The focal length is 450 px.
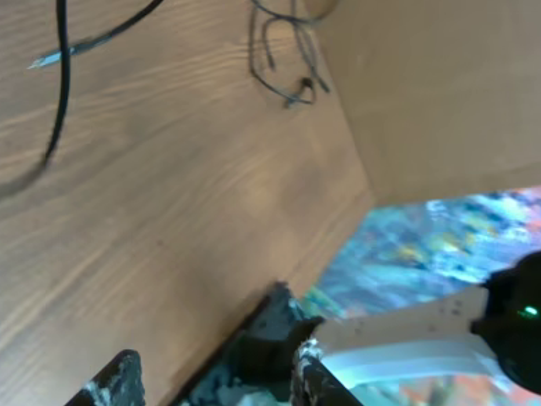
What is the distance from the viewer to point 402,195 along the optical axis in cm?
99.9

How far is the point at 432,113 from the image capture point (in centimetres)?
89.2

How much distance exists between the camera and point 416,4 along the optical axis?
825 mm

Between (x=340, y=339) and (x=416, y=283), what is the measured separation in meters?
0.705

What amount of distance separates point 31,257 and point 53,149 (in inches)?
4.61

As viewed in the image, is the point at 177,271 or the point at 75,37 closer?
the point at 75,37

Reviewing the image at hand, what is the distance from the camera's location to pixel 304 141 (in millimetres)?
843

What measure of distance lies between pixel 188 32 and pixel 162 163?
0.686 ft

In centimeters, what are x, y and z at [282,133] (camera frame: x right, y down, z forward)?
(1.8, -12.1, 79.1)

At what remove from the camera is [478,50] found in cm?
80.8

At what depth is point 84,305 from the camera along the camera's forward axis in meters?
0.462

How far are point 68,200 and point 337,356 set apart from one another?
1.049ft

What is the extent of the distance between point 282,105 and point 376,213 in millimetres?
397

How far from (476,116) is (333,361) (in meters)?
0.605

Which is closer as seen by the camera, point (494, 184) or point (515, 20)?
point (515, 20)

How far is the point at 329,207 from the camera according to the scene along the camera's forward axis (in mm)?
876

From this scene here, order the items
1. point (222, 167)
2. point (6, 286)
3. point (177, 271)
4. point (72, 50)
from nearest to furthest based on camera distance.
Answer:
point (6, 286)
point (72, 50)
point (177, 271)
point (222, 167)

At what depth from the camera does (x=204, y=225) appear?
2.023 feet

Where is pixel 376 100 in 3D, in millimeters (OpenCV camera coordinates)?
(209, -206, 935)

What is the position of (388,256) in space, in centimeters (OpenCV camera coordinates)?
(27.7, 12.8, 110.1)

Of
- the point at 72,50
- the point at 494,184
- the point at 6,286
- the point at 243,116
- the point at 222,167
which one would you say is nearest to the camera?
the point at 6,286

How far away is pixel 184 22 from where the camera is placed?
64.3cm

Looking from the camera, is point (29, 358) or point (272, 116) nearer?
point (29, 358)
